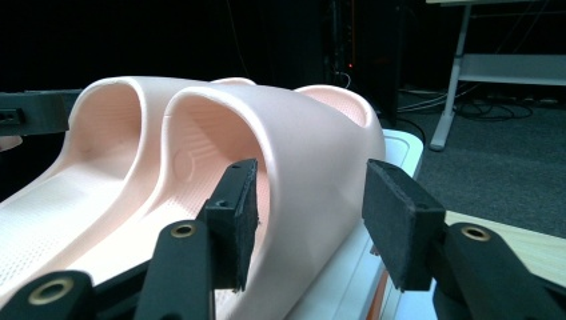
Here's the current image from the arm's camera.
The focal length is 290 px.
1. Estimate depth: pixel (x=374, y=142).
about 17 centimeters
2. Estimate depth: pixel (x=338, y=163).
about 14 centimeters
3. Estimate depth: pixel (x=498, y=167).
about 137 centimeters
